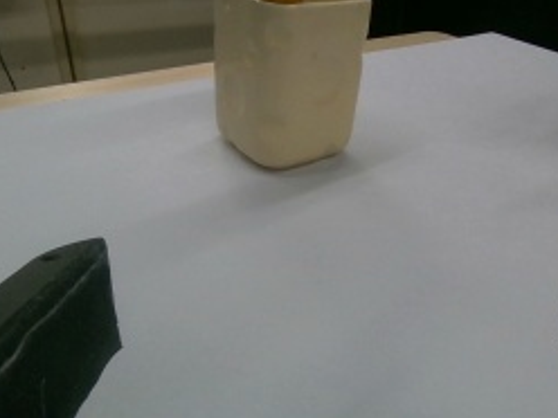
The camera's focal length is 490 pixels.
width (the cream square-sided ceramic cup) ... 9.7 centimetres
